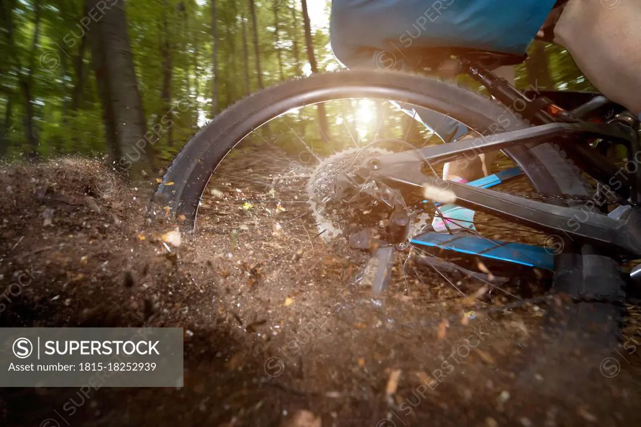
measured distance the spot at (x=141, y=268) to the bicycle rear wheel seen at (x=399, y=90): 497 millimetres.
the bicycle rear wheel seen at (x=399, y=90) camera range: 624 millimetres.
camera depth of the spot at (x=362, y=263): 676 millimetres.
